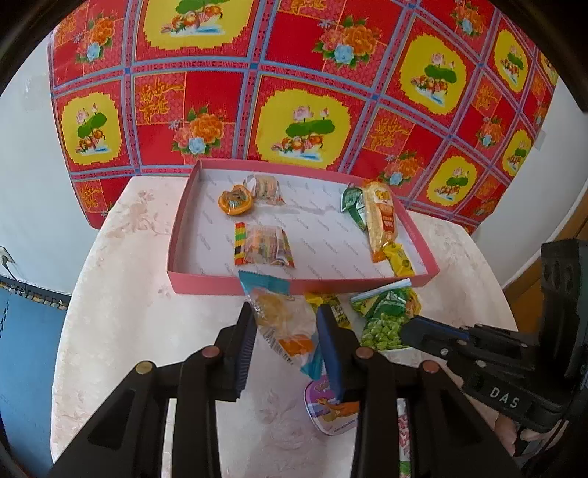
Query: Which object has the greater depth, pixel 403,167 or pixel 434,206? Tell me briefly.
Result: Of pixel 403,167 and pixel 434,206, the more remote from the camera is pixel 434,206.
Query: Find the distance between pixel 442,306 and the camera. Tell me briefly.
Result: The z-distance from the camera to pixel 442,306 is 0.229 m.
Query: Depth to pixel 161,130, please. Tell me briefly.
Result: The camera is separated from pixel 161,130 by 0.217 m.
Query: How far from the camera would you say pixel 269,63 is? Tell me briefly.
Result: From the viewpoint of this photo, pixel 269,63 is 0.178 m away.
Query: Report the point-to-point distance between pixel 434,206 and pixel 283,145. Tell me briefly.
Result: The actual distance between pixel 434,206 and pixel 283,145 is close to 0.313 m.
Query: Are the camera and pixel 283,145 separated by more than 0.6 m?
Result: no
